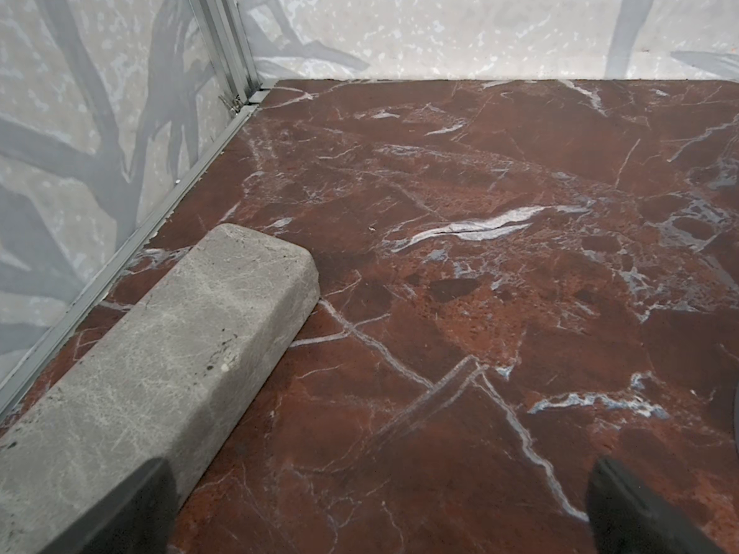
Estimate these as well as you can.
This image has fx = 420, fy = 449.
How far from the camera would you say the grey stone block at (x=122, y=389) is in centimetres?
Its depth is about 17.7 cm.
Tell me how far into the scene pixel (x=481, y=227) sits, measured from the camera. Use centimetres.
Looks like 25.7 cm.
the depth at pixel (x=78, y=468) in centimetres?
Depth: 15.9 cm.
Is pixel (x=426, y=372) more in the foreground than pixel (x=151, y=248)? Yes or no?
Yes
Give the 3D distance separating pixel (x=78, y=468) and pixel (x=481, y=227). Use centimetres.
Approximately 22.1 cm.
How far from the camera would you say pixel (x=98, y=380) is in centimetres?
18.1 cm or so.
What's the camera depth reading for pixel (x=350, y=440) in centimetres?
Roughly 18.7 cm from the viewpoint.
